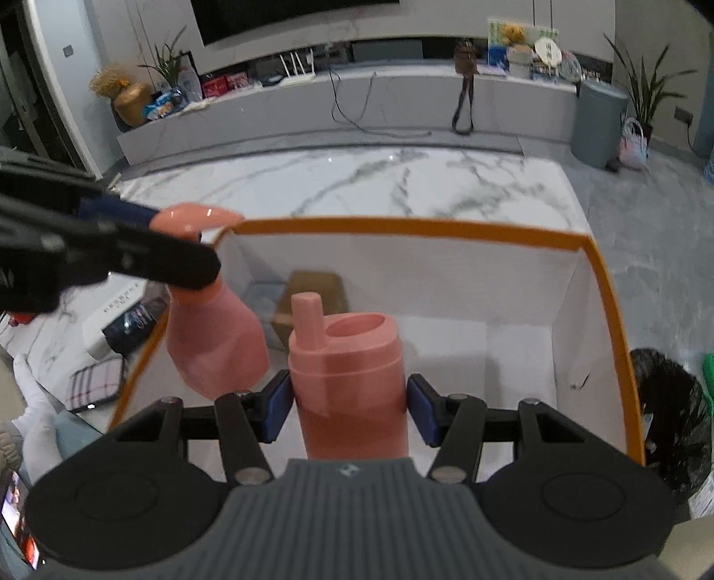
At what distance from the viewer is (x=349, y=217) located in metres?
0.237

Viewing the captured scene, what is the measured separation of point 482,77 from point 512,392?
155.1 centimetres

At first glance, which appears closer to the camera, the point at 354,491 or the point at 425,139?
the point at 354,491

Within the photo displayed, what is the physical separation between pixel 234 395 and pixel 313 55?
1.940 m

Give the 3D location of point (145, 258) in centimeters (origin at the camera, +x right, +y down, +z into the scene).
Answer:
(-6.5, -1.4, 9.0)

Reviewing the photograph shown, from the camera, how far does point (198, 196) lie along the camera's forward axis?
55.9cm

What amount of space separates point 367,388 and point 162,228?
0.098 m

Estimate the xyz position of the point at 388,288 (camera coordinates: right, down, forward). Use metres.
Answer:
(0.033, -0.012, 0.282)

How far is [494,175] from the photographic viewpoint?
1.479 ft

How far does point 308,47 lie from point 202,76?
2.599ft

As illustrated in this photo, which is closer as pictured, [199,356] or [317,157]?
[199,356]

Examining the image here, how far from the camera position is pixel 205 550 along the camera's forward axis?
0.108 feet

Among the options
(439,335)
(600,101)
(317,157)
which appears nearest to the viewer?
(439,335)

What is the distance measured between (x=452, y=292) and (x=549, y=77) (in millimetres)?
1659

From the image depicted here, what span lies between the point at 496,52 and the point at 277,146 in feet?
4.161

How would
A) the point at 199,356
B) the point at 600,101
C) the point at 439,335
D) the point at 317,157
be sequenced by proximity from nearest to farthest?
the point at 199,356 → the point at 439,335 → the point at 317,157 → the point at 600,101

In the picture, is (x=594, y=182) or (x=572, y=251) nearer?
(x=572, y=251)

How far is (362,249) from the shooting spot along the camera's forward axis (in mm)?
256

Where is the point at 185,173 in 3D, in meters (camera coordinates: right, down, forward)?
(-0.373, -0.292, 0.649)

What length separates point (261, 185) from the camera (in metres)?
0.531

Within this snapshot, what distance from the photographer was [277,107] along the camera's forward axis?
5.113ft

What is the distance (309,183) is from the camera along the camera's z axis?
505mm

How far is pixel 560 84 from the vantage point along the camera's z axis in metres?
1.110
